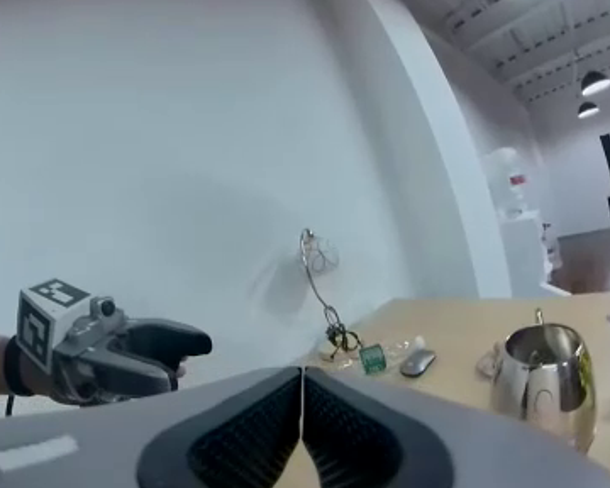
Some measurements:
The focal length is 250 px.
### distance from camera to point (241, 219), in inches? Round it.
Approximately 31 inches.

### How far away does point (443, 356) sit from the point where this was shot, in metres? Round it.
Approximately 0.54 metres.

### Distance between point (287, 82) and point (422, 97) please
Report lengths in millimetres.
Approximately 646 millimetres.

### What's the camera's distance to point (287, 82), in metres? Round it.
Approximately 0.97 metres.

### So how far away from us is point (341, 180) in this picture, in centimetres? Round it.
Approximately 103 centimetres.

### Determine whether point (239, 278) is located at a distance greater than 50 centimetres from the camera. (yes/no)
Yes.

